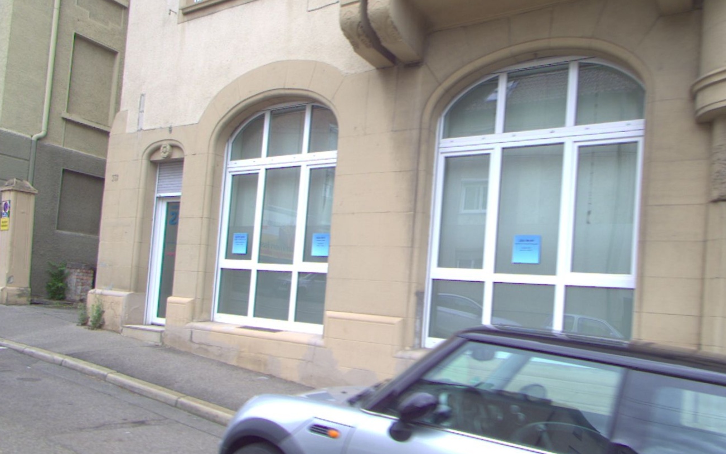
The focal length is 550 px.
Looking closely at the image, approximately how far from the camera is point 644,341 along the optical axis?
4.80 meters

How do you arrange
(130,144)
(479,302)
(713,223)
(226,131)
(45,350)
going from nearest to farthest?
(713,223)
(479,302)
(45,350)
(226,131)
(130,144)

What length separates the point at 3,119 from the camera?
43.2ft

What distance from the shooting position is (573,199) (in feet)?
18.9

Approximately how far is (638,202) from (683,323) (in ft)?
4.09

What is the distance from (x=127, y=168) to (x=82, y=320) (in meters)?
2.66

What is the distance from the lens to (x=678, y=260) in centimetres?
476

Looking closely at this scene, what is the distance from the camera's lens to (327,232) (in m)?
7.85

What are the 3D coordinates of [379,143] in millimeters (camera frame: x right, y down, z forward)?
(219, -982, 6940)

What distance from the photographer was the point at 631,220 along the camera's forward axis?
5.57 meters

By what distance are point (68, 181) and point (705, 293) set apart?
14.1 m

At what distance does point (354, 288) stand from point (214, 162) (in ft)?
11.0

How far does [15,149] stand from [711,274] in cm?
1399

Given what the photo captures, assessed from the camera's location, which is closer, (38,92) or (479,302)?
(479,302)

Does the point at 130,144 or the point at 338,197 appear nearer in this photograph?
the point at 338,197

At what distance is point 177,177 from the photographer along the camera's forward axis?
31.7ft

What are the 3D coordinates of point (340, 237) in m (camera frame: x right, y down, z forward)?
(-0.27, 0.14, 7.07)

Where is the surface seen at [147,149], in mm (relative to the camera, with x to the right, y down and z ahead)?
(-3588, -1223, 9752)

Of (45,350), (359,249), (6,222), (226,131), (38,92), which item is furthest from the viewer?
(38,92)

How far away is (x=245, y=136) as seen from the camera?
360 inches

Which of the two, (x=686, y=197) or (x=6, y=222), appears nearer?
(x=686, y=197)

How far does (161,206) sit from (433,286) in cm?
559

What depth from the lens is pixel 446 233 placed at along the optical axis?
6.86m
